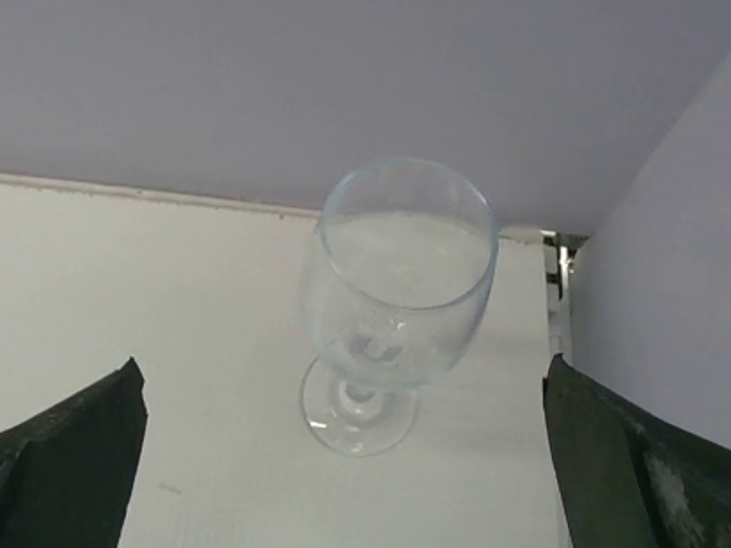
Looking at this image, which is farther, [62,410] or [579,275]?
[579,275]

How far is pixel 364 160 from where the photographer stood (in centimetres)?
43.1

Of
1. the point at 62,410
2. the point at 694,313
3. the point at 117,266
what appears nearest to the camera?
the point at 62,410

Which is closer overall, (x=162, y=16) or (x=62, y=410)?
(x=62, y=410)

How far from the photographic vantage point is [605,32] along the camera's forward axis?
0.33m

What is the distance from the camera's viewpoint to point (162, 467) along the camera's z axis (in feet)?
1.26

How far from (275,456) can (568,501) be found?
0.933 feet

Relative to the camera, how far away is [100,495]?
0.12 meters

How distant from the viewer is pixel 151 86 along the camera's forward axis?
0.39 metres

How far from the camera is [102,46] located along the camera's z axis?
362 mm

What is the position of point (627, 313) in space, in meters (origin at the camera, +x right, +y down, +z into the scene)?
(0.156, 0.023, 0.413)

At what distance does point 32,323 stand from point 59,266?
0.131ft

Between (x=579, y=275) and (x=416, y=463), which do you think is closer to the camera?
(x=416, y=463)

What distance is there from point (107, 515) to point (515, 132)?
0.33 meters

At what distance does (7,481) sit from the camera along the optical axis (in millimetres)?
93

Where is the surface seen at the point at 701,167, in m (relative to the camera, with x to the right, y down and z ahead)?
(0.169, -0.054, 0.349)

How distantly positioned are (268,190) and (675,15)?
260 mm

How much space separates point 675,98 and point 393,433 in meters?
0.24

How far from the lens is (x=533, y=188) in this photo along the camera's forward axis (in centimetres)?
44.5

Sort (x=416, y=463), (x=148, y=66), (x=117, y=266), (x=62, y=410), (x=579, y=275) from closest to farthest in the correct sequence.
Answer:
(x=62, y=410) < (x=148, y=66) < (x=416, y=463) < (x=117, y=266) < (x=579, y=275)

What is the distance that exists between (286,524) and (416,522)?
72 millimetres

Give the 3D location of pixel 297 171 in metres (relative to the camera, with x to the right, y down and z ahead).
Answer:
(-0.043, -0.065, 0.445)

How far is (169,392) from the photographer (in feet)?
1.33
